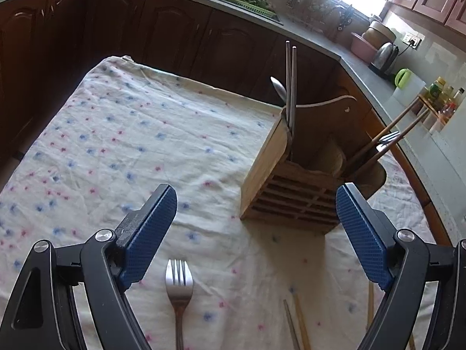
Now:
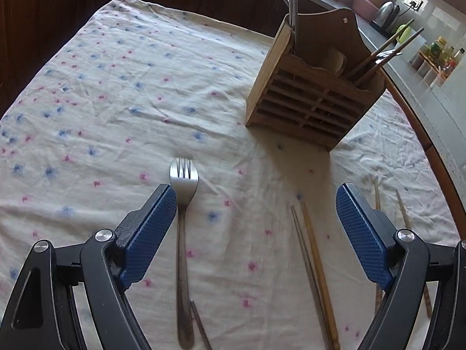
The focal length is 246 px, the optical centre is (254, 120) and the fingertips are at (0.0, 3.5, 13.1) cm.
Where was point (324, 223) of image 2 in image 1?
[316, 311]
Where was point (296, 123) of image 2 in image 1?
[291, 217]
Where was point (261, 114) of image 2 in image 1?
[256, 211]
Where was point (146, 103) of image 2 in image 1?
[138, 199]
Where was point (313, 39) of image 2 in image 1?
[312, 132]
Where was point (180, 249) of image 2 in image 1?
[179, 347]
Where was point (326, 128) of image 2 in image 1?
[322, 218]
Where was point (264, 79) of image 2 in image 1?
[259, 178]
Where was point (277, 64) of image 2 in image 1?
[273, 170]
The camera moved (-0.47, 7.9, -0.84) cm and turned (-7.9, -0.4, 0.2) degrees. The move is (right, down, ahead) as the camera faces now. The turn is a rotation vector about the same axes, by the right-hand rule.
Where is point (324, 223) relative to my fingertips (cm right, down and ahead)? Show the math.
In image 1: (316, 311)
Lens distortion: too large to triangulate
Depth ~ 26.4 cm
Right of the camera ~ 8.3 cm
Down from the camera ~ 12.1 cm
From the fingertips = (right, down, depth) - fingertips = (8.3, 12.1, 26.4) - (0.0, 3.5, 13.1) = (8.3, 8.6, 13.3) cm
Between the fingers? no
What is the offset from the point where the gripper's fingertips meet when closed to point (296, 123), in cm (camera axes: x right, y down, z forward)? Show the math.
In image 1: (291, 217)
Lens distortion: too large to triangulate
Depth ~ 32.6 cm
Right of the camera = (x - centre x) * depth / focal length = (296 - 254) * 32.6 / 246 = 5.6 cm
Down from the camera = (y - centre y) * depth / focal length = (123 - 120) * 32.6 / 246 = 0.4 cm
From the fingertips = (right, down, depth) - fingertips = (5.6, 0.4, 32.6) - (0.0, 3.5, 13.1) = (5.6, -3.1, 19.5) cm
Between the fingers? no
